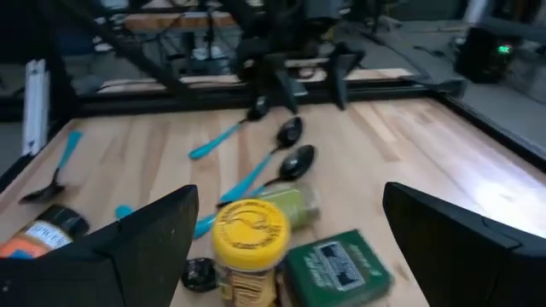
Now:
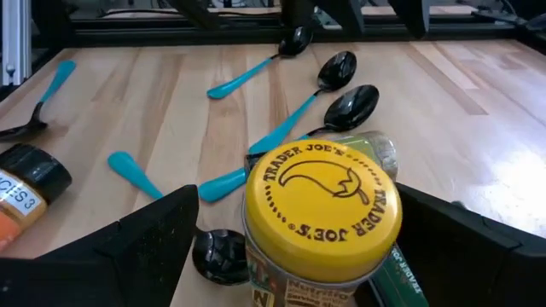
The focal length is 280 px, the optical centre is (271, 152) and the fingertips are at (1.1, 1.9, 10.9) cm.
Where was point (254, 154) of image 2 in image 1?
[222, 203]
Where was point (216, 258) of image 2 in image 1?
[195, 276]
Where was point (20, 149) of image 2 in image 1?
[57, 208]
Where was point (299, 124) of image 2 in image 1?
[259, 177]
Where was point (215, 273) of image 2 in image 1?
[195, 285]
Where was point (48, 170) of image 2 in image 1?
[76, 222]
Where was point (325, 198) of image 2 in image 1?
[249, 230]
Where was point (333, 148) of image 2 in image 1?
[259, 204]
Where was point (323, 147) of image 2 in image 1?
[254, 203]
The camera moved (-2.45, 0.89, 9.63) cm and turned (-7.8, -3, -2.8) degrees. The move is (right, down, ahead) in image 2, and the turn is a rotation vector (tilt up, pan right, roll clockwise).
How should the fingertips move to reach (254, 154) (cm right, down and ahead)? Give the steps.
Same point in image 1: (222, 203)
Lens distortion: small
Corrected for the turn = (222, 203) rotated by (7.8, 3, 2.8) degrees = (236, 162)
Disparity in x = 236 − 254 = -18 px
Pixels from centre = 236 − 271 = -35 px
Depth = (focal length × move right − pixels from centre × move ahead) / disparity = (280 × (-2.45) − (-35) × 9.63) / (-18) = (-686 − (-337.05)) / (-18) = -348.95 / (-18) = 19.4 cm
Right of the camera = (x − centre x) × depth / focal length = (254 − 271) × 19.4 / 280 = -1.2 cm
Down from the camera = (y − centre y) × depth / focal length = (154 − 152) × 19.4 / 280 = 0.1 cm
Offset = (right, down, depth) − fingertips = (-1.2, 0.1, 19.4) − (1.1, 1.9, 10.9) = (-2.3, -1.8, 8.5) cm
Would the fingertips close on that exact spot? no
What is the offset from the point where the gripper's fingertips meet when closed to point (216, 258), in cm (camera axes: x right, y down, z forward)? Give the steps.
Same point in image 1: (195, 276)
Lens distortion: small
Corrected for the turn = (195, 276) rotated by (7.8, 3, 2.8) degrees = (209, 228)
Disparity in y = 228 − 258 = -30 px
Pixels from centre = 228 − 152 = 76 px
Depth = (focal length × move down − pixels from centre × move ahead) / disparity = (280 × 0.89 − 76 × 9.63) / (-30) = (249.2 − 731.88) / (-30) = -482.68 / (-30) = 16.1 cm
Right of the camera = (x − centre x) × depth / focal length = (216 − 271) × 16.1 / 280 = -3.2 cm
Down from the camera = (y − centre y) × depth / focal length = (258 − 152) × 16.1 / 280 = 6.1 cm
Offset = (right, down, depth) − fingertips = (-3.2, 6.1, 16.1) − (1.1, 1.9, 10.9) = (-4.3, 4.2, 5.2) cm
Would the fingertips close on that exact spot? no
